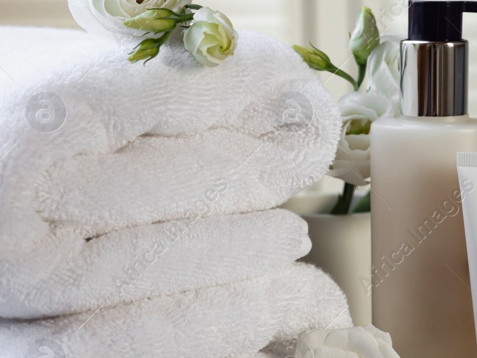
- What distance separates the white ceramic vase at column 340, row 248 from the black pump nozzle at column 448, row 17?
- Roughly 13.2 cm
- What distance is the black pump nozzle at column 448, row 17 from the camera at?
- Roughly 58.8 cm
